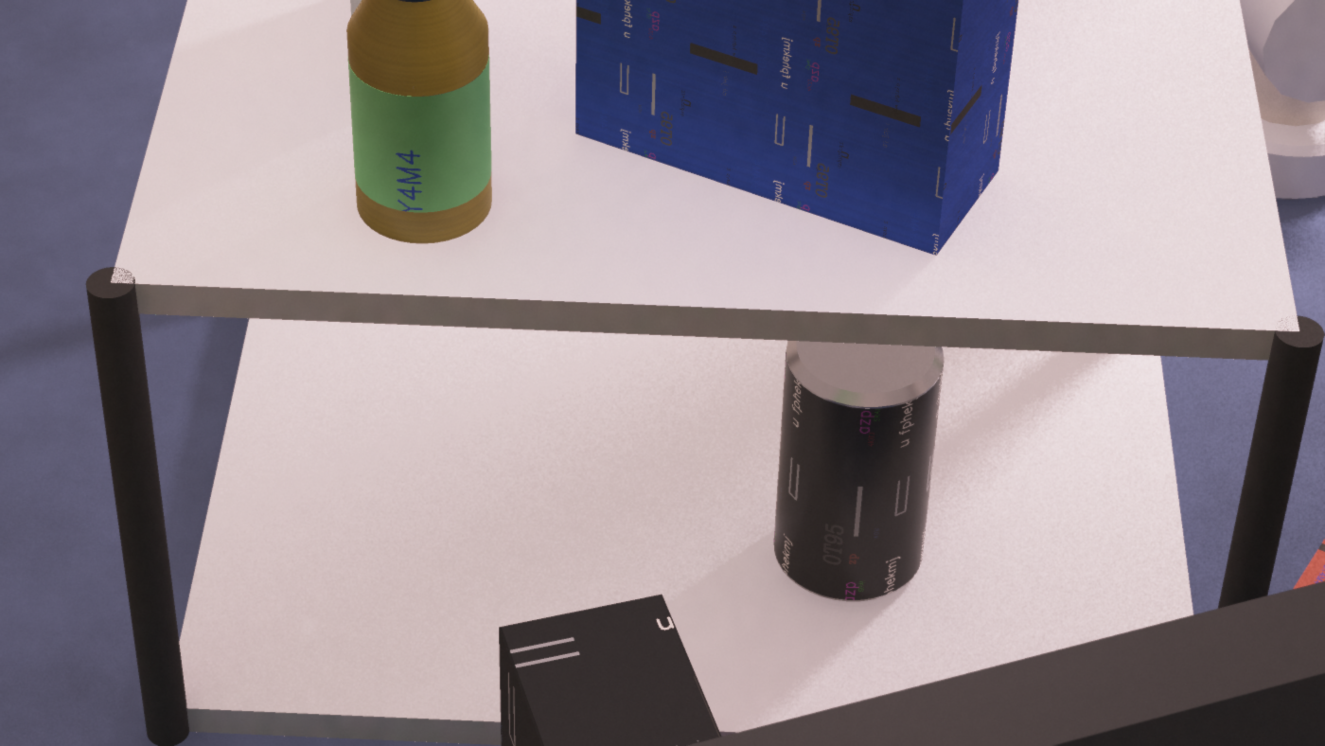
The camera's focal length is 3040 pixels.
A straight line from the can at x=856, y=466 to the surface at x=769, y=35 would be 23 cm long.
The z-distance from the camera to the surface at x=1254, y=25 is 152 cm.
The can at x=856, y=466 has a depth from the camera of 127 cm.
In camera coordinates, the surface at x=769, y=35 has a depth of 112 cm.
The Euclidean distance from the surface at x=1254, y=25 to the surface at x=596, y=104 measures 47 cm.
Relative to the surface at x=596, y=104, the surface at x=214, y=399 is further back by 26 cm.
